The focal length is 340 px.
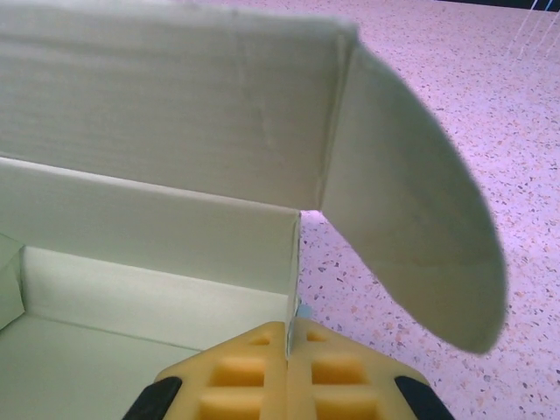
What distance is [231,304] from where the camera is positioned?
165 mm

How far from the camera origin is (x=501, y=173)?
261 millimetres

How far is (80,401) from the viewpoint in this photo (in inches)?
5.74

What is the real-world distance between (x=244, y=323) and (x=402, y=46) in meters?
0.370

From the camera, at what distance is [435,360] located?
0.172 m

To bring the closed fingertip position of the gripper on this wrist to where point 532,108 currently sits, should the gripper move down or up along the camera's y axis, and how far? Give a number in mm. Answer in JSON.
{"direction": "up", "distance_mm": 134}

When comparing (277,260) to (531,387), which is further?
(531,387)

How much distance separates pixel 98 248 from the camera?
15.9cm

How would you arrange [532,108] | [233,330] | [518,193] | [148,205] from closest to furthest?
[148,205]
[233,330]
[518,193]
[532,108]

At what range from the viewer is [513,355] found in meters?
0.175

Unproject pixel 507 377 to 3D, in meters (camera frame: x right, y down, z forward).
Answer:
(0.112, 0.081, 0.168)

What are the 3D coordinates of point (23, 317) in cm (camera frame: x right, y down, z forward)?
(-12.7, 5.1, 16.7)

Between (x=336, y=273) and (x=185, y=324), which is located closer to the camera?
(x=185, y=324)

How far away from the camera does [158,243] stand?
0.473 feet

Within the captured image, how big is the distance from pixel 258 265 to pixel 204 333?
5.2 cm

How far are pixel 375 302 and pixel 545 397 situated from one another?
88mm

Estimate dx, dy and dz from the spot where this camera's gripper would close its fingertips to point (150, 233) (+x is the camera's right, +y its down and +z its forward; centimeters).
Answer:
(-5.4, -2.7, 4.6)

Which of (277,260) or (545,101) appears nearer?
(277,260)

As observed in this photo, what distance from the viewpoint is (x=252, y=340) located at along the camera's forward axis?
0.261 feet

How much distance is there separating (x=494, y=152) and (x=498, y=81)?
0.401 feet

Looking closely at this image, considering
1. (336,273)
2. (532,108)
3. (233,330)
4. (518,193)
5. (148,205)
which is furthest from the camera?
(532,108)

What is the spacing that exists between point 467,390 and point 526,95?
0.994 feet

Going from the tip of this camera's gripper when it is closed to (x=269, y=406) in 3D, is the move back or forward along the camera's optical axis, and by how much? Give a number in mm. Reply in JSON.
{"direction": "back", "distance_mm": 38}

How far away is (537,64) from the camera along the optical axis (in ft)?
1.226

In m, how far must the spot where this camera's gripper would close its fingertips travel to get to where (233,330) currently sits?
0.077

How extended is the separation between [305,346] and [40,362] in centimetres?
14.4

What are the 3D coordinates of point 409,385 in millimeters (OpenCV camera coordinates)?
(23, 30, 60)
